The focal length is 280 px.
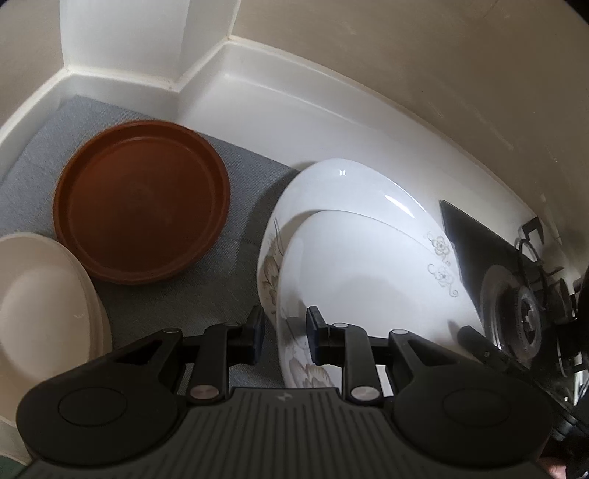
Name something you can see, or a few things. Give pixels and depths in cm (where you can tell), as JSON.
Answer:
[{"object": "grey mat", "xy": [228, 251], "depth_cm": 20.9}, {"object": "brown dish", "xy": [140, 199]}]

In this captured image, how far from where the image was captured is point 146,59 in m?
0.160

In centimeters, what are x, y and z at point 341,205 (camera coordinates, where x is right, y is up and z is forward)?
(4.3, 3.5, 21.6)

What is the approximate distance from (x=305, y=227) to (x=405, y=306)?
0.102 metres

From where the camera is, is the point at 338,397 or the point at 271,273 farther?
the point at 271,273

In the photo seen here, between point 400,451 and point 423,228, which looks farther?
point 423,228

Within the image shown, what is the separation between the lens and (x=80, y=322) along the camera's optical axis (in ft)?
0.349

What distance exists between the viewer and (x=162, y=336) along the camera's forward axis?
0.088m

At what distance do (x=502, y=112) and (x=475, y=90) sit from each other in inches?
2.38

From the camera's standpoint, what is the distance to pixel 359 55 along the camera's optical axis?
0.255 meters

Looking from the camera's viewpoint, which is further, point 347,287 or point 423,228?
point 423,228

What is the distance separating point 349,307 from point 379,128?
0.697 ft

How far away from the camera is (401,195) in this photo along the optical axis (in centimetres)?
23.6

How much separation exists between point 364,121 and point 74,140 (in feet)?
0.980

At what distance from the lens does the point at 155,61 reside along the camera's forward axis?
0.162m

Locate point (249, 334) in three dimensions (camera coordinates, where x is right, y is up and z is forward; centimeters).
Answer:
(-1.5, -3.3, 10.1)

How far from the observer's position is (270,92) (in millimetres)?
245

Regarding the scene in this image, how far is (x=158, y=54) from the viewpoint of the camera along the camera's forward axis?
0.517ft
